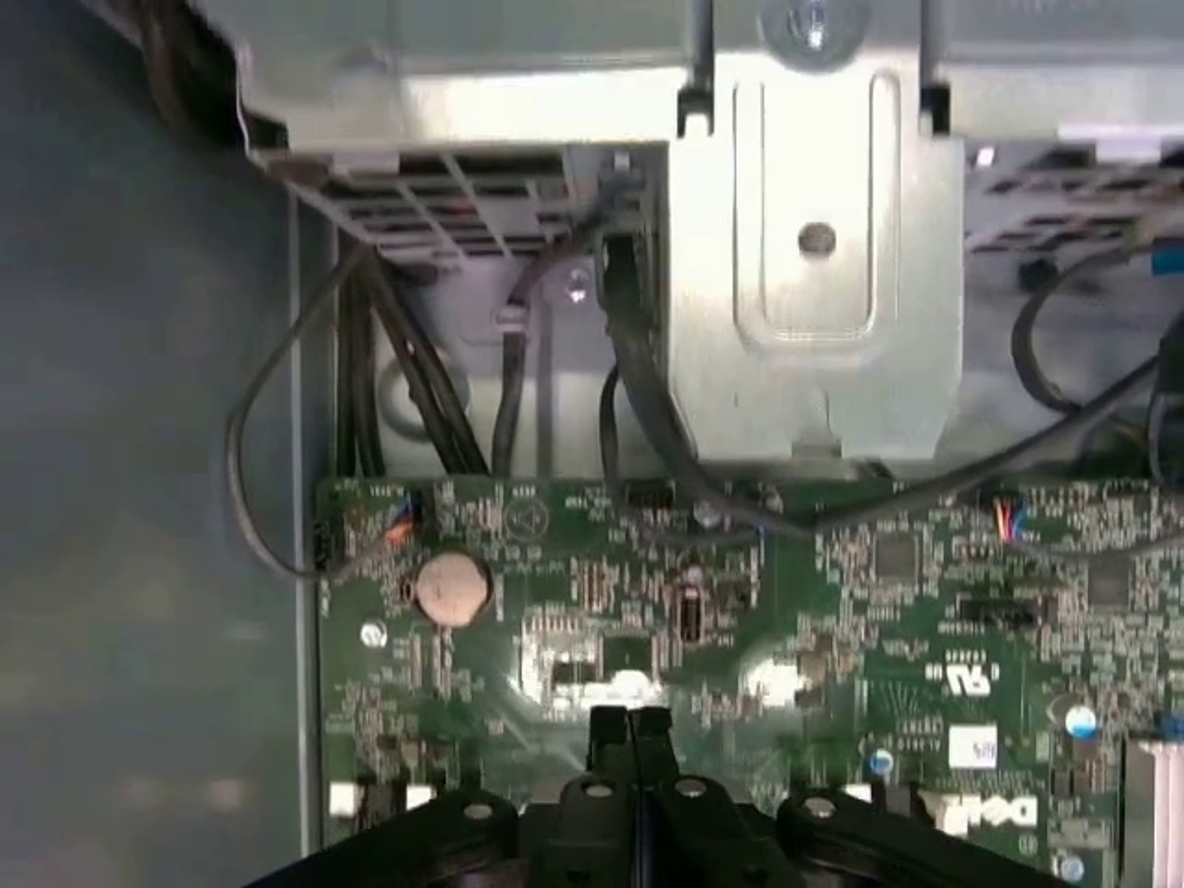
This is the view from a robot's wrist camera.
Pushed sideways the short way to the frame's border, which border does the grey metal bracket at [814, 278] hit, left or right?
right

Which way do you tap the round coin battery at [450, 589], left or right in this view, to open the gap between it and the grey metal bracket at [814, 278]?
left

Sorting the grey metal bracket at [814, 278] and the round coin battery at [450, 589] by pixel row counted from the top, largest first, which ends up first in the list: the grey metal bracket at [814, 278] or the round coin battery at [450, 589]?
the round coin battery

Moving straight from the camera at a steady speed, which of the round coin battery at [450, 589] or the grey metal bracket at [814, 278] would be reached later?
the round coin battery

